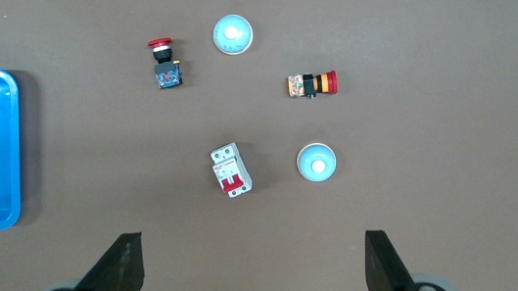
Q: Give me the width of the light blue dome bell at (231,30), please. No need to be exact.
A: 6 cm.
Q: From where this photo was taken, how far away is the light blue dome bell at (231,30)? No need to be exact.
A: 59 cm.
